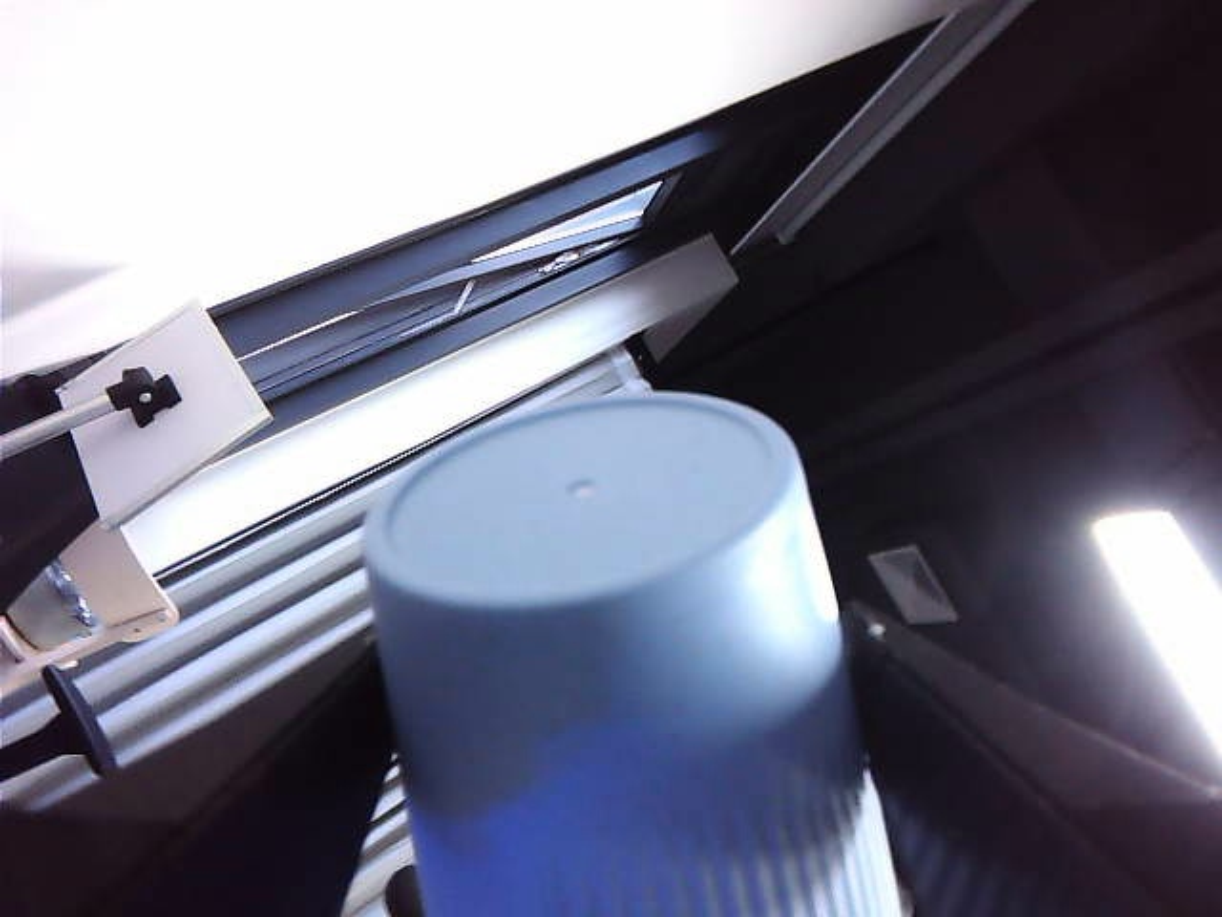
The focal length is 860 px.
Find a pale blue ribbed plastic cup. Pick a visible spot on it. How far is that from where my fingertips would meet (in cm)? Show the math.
Where the fingertips would meet: at (624, 634), depth ~ 13.3 cm
Pale blue ribbed plastic cup: at (608, 631), depth ~ 9.2 cm
Ahead = object depth - fingertip depth = 9.2 - 13.3 = -4.1 cm
Right of the fingertips ~ -0.2 cm
Down from the fingertips ~ -0.9 cm
Total distance = sqrt(ahead**2 + right**2 + down**2) = sqrt((-4.1)**2 + (-0.2)**2 + (-0.9)**2) = 4.2 cm
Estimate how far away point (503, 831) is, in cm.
9.8
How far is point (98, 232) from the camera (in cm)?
116.2
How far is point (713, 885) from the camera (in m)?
0.096
